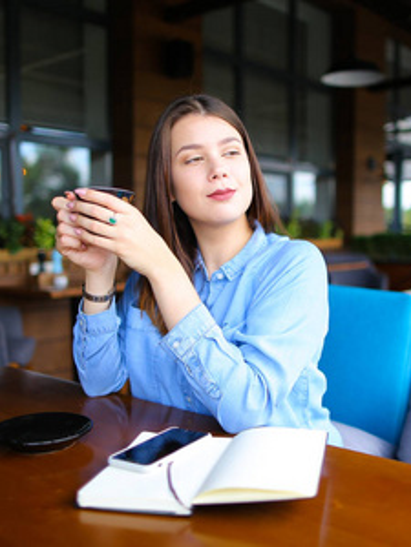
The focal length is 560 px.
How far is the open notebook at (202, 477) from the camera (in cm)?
71.4
